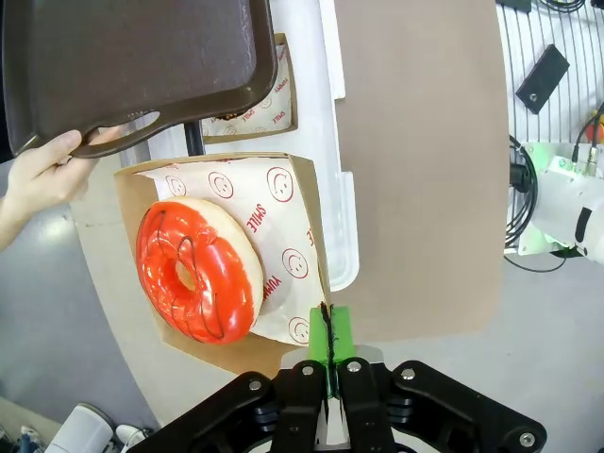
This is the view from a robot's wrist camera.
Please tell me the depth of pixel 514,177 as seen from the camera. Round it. The depth is 56 centimetres.
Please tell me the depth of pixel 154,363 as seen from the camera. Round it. The depth is 187 centimetres.
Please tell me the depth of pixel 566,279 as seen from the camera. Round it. The depth is 128 centimetres.
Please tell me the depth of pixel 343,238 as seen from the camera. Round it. The depth is 50 centimetres.
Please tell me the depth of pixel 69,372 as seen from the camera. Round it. The depth is 208 centimetres.
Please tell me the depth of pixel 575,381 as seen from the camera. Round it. The depth is 155 centimetres.
